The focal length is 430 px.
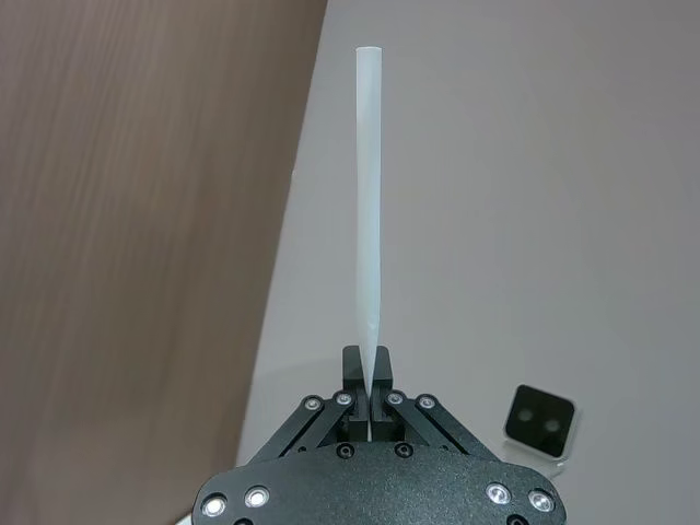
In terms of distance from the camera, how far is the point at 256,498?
102mm

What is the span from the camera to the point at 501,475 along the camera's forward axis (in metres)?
0.108

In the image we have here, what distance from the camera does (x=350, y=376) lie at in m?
0.156

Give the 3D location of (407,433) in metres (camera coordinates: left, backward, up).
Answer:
(-0.019, -0.138, -0.054)

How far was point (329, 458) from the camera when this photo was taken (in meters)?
0.113

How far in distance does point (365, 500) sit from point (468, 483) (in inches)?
1.02

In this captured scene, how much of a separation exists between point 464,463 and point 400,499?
0.064 ft

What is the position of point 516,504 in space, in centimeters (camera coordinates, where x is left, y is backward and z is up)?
(-4.0, -10.1, -5.7)

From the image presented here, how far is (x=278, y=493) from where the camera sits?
102 millimetres

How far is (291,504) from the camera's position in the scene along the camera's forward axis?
0.099 meters

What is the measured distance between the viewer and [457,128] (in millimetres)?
497

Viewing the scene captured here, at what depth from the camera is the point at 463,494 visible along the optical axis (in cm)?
10.3

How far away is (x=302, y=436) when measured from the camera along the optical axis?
0.135 metres

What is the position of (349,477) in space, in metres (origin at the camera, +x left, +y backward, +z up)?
(0.000, -0.107, -0.053)
